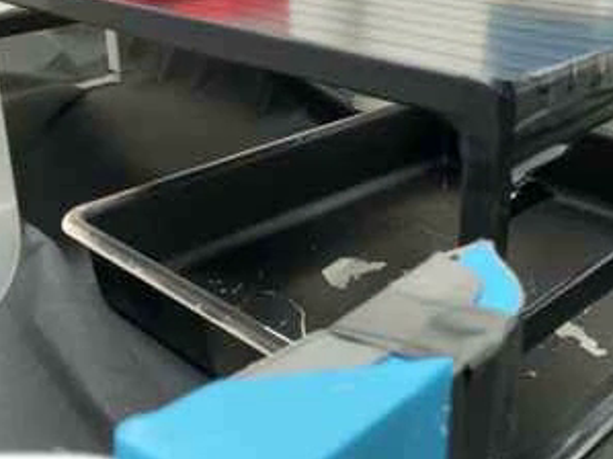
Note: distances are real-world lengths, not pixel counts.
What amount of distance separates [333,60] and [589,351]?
0.637ft

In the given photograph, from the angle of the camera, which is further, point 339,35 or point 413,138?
point 413,138

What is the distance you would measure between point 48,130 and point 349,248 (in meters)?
0.30

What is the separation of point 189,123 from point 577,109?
45.7cm

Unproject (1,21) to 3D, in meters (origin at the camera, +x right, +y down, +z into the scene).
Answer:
(-0.246, -0.169, 0.747)

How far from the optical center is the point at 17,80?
78.6 cm

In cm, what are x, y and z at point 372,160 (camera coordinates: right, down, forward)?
(3.9, -4.1, 54.2)

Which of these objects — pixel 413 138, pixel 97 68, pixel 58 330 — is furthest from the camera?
pixel 97 68

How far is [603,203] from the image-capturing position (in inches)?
20.26

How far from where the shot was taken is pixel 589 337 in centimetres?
39.7

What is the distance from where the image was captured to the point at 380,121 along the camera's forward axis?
53.9cm

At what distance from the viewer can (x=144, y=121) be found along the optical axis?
68.4 cm

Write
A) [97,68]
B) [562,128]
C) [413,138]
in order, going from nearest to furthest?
[562,128], [413,138], [97,68]

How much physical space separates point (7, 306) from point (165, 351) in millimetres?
77

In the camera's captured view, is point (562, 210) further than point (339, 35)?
Yes

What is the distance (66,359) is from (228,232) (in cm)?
13.0

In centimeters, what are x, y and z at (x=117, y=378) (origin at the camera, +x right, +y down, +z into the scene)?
(-7.3, 5.7, 36.7)

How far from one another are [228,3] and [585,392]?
20.4cm

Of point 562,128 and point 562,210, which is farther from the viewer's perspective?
point 562,210

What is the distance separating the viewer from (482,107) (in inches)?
8.98

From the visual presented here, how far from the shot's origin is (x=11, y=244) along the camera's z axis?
423mm

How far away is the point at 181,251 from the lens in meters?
0.47

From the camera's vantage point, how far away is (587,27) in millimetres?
276
